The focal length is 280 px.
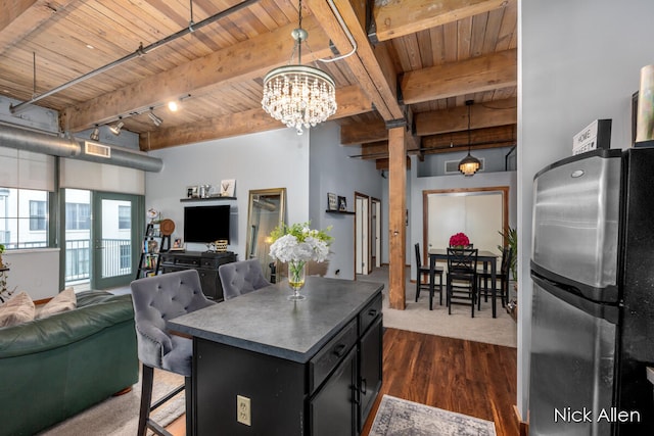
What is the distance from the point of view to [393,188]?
4.23 m

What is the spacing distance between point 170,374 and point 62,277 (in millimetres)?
4001

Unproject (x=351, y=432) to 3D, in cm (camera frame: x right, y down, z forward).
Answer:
(14, 121, 156)

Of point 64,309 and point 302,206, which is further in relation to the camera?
point 302,206

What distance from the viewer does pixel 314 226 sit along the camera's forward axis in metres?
4.62

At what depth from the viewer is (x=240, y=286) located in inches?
90.6

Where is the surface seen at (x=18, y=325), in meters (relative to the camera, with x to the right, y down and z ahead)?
(-1.79, 0.62, 1.61)

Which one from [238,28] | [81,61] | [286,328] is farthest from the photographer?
[81,61]

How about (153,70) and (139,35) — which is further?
(153,70)

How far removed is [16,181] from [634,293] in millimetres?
6812

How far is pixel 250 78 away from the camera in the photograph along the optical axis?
9.39ft

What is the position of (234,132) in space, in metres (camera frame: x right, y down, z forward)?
(-1.64, -1.53, 4.92)

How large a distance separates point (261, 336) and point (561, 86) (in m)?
2.22

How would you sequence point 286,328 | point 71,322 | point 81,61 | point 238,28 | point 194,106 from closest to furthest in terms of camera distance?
point 286,328, point 71,322, point 238,28, point 81,61, point 194,106

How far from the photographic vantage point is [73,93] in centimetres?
402

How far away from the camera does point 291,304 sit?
171 cm

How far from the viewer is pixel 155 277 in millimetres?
1794

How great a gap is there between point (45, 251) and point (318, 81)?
556 centimetres

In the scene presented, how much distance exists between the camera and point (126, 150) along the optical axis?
5.18 meters

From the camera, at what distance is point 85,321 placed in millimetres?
1828

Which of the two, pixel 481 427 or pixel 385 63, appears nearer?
pixel 481 427

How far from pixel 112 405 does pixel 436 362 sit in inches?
108

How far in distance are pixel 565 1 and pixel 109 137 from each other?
6.92m
